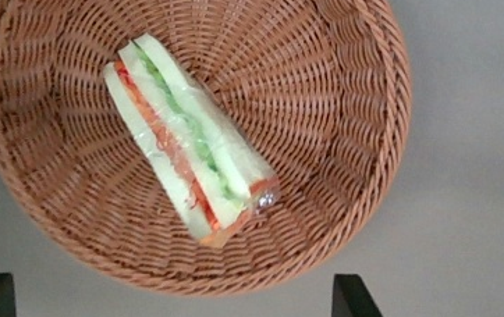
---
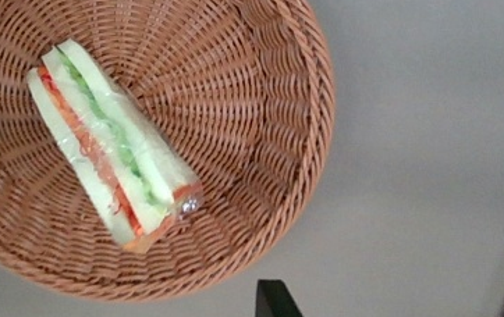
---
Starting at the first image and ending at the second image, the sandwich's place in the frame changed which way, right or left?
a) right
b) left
b) left
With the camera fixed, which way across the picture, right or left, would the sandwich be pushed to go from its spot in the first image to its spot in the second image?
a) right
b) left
b) left
